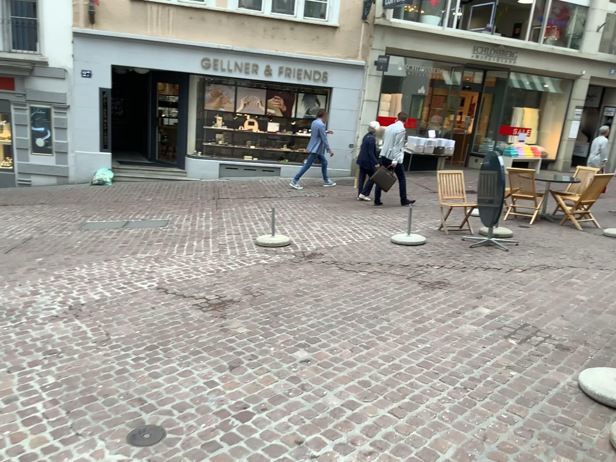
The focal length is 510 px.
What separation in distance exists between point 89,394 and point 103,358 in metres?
0.49

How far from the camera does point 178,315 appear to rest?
4.17 metres

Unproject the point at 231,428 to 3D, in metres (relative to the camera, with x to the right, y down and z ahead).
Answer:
(-0.36, 0.99, 2.58)

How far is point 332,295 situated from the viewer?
4.65m

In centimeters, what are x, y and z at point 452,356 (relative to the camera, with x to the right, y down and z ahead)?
(101, 84, 344)

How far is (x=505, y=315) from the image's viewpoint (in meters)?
4.23

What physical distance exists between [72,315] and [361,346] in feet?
7.75

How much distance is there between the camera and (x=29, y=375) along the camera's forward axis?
3094mm

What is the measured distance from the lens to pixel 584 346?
12.0 feet

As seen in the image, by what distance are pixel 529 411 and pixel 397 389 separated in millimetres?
714

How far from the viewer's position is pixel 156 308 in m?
4.34

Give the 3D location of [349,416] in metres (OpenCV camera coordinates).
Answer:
(0.24, 0.98, 2.70)

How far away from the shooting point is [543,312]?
4312 mm

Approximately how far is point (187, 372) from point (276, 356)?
593 millimetres

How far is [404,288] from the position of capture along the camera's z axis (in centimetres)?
489

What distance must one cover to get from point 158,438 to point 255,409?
0.52 m

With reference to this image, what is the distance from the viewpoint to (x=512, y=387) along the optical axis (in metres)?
3.03
